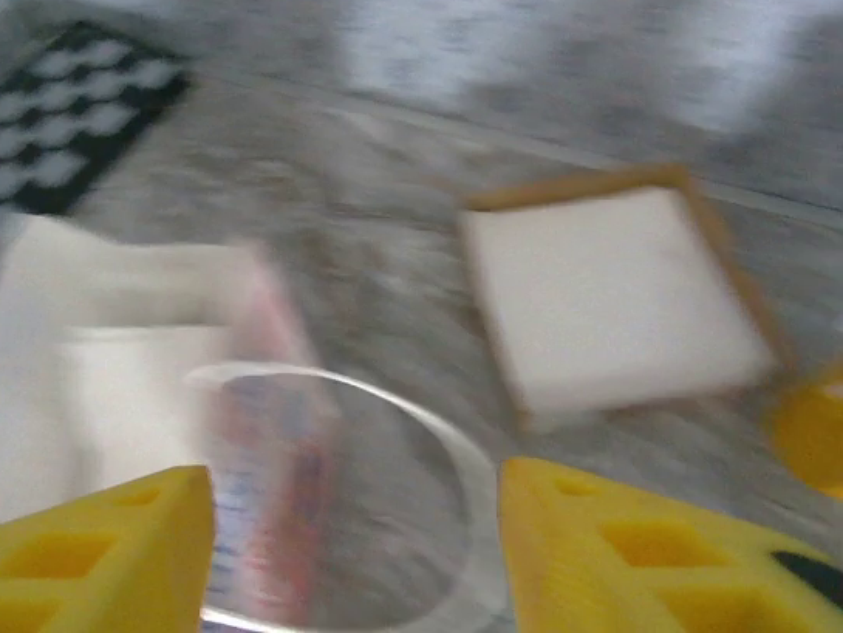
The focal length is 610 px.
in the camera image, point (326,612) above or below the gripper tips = below
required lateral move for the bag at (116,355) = left
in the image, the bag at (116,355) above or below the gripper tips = above
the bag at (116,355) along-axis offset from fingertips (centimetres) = 16
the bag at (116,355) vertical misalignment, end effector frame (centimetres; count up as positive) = -9
